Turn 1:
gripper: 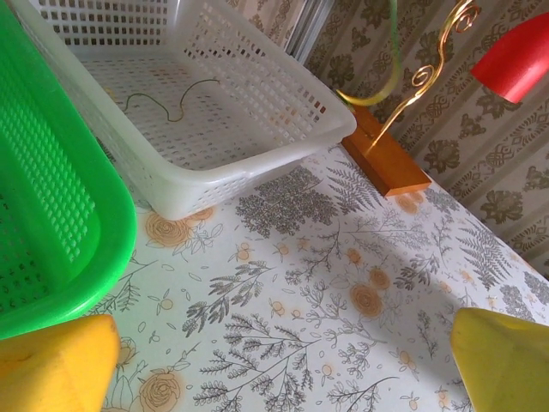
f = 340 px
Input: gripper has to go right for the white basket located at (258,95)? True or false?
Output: False
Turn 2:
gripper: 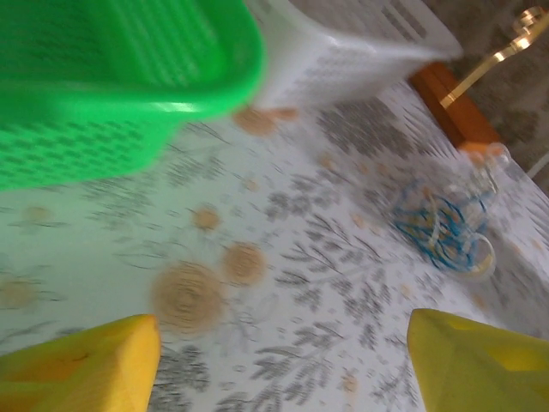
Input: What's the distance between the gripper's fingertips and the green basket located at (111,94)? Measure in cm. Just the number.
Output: 9.2
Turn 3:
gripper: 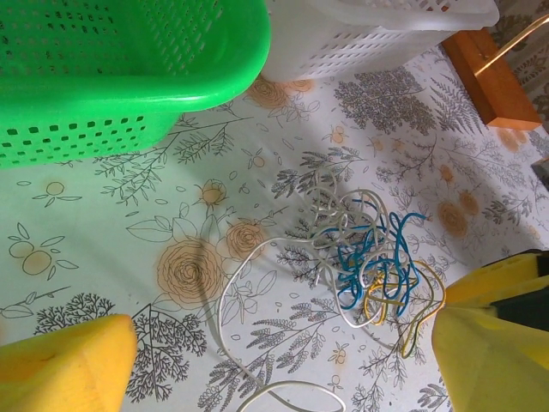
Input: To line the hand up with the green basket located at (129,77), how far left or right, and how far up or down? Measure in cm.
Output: left by 5.7 and up by 6.1
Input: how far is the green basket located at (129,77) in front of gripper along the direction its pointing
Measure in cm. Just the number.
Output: 6.1
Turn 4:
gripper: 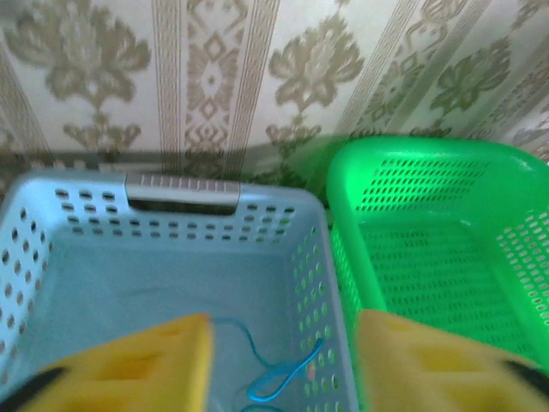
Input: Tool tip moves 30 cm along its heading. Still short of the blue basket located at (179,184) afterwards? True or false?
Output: False
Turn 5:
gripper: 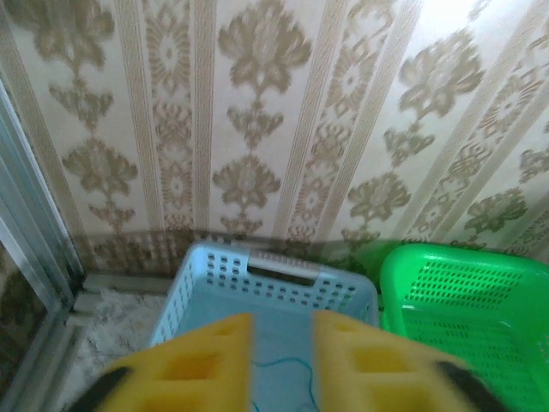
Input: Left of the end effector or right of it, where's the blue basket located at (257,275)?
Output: left
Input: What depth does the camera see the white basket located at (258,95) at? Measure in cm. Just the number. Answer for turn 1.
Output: 45.9
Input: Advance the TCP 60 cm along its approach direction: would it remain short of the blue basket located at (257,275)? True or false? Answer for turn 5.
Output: False
